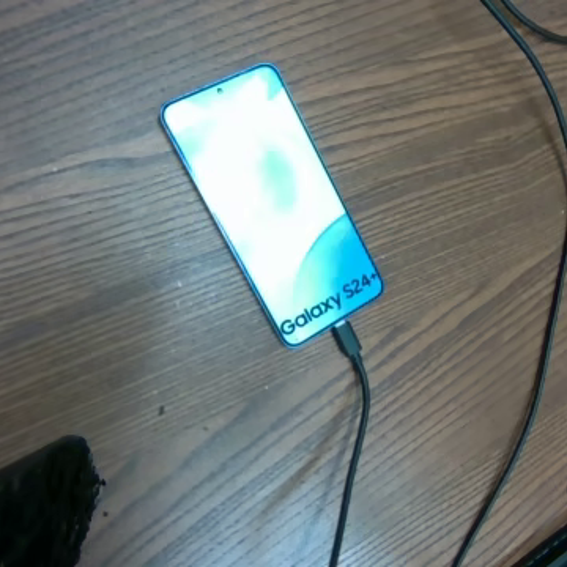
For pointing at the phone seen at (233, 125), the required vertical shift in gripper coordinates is up.
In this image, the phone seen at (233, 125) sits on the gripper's left.
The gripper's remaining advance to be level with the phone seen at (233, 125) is 23.3 cm.
